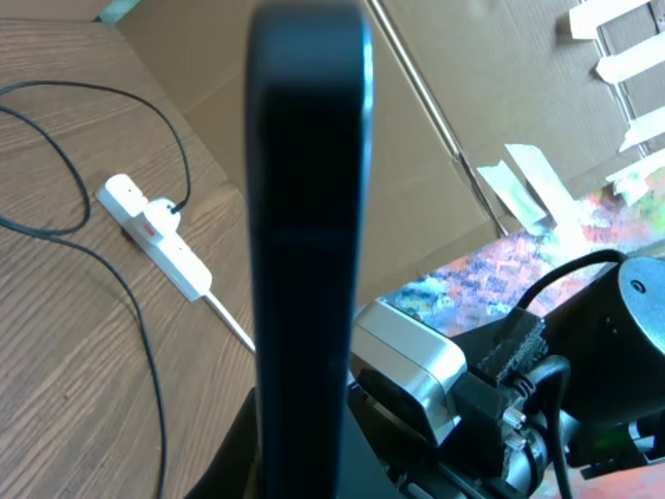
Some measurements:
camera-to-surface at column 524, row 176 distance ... 0.97 meters
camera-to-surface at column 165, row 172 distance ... 0.76 meters
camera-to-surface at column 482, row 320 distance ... 1.14 meters
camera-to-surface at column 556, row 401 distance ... 0.20 meters
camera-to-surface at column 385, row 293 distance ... 1.10 meters
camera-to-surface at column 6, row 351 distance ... 0.38 meters
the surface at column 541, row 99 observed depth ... 0.90 meters
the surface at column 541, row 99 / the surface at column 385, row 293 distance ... 0.53 meters
